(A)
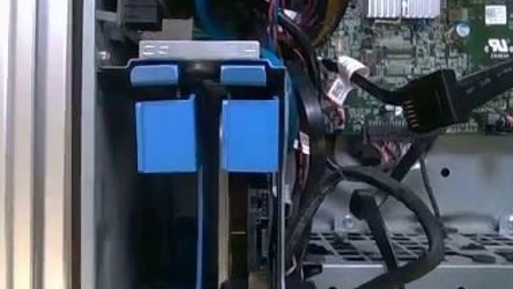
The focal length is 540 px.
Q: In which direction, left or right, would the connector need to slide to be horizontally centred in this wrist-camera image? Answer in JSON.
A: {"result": "left"}
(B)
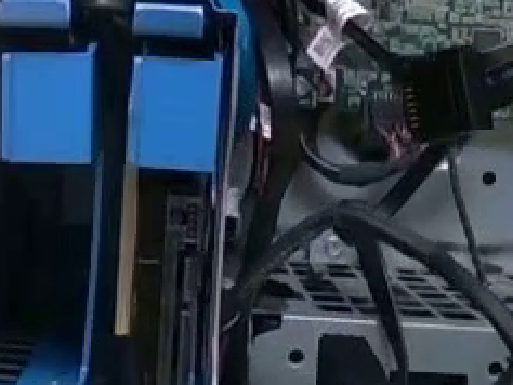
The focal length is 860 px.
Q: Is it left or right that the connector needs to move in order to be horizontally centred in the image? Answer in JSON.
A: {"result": "left"}
